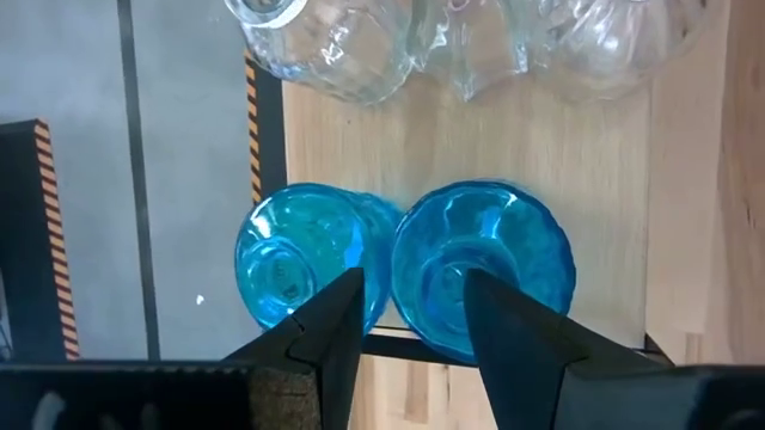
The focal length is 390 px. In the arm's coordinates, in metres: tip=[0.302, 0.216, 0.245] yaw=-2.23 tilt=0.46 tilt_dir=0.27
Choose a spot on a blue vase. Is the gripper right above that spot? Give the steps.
Blue vase: pixel (476, 226)
Where the gripper would land: (431, 277)
Offset right in the image ≈ 0.012 m
Offset up in the image ≈ 0.016 m
Image right, in the arm's axes = (cos(yaw), sin(yaw)) = (cos(-2.23), sin(-2.23)) = (-0.612, -0.790)
Image up, in the arm's axes = (-sin(yaw), cos(yaw)) = (0.790, -0.612)
Move = offset right × image right + offset up × image up = 0.012 × (-0.612, -0.790) + 0.016 × (0.790, -0.612) = (0.005, -0.019) m
New position = tip + move = (0.302, 0.216) + (0.005, -0.019) = (0.307, 0.197) m
Length of the move = √(0.005² + (-0.019)²) = 0.01965 m
Lined up (within 0.02 m)? 0.01965 < 0.02, so yes
